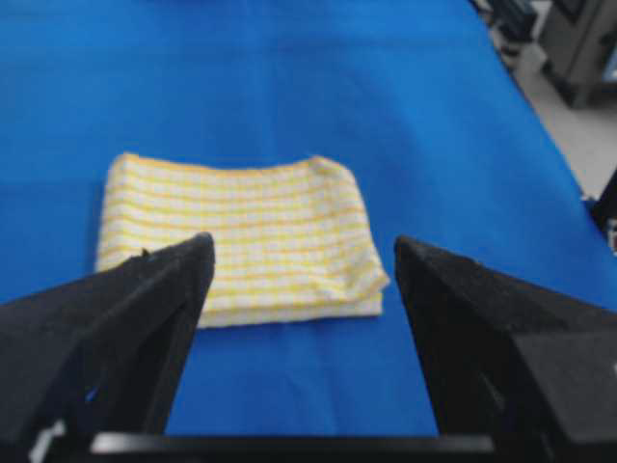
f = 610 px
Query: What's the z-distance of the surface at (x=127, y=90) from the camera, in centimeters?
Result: About 54.5 cm.
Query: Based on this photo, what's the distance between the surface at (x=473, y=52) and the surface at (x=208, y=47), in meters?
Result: That's roughly 0.266 m.
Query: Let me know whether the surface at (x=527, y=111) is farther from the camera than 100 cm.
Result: No
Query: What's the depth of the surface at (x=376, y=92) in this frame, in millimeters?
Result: Roughly 564 mm.
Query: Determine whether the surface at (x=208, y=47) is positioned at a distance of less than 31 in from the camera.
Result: Yes
